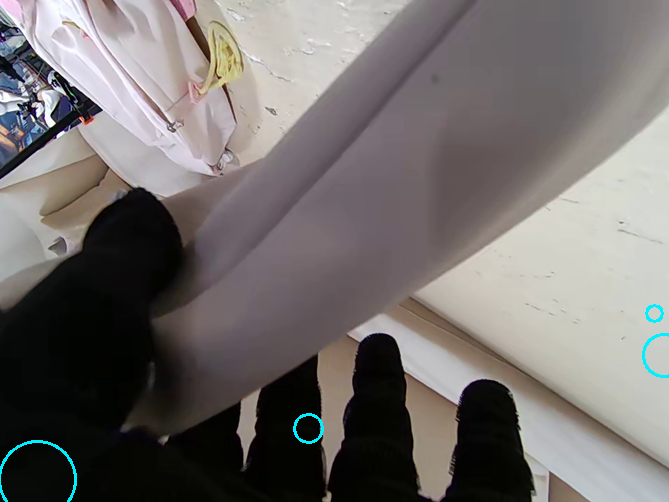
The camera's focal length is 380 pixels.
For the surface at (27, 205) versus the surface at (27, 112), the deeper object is the surface at (27, 112).
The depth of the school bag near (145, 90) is 34.1 cm.
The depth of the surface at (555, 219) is 24.1 cm.
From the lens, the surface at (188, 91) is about 36.8 cm away.
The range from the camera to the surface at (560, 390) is 40.1 cm.
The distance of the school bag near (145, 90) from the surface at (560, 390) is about 49.6 cm.
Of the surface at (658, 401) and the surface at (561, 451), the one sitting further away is the surface at (561, 451).
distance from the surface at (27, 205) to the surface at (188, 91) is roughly 65.8 cm
